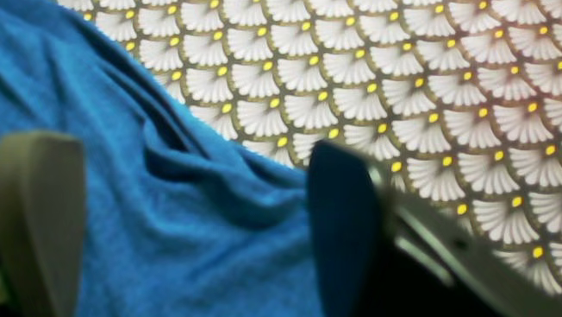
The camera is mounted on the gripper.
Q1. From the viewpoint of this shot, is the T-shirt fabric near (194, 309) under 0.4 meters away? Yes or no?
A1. yes

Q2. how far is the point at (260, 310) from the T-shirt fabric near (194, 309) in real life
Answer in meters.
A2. ~0.030 meters

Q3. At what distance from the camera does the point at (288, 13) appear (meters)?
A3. 0.315 meters.

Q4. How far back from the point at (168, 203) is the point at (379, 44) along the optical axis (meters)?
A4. 0.079 meters more distance.

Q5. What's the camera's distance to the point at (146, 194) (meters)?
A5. Looks like 0.230 meters.

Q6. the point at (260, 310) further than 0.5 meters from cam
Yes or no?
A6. no

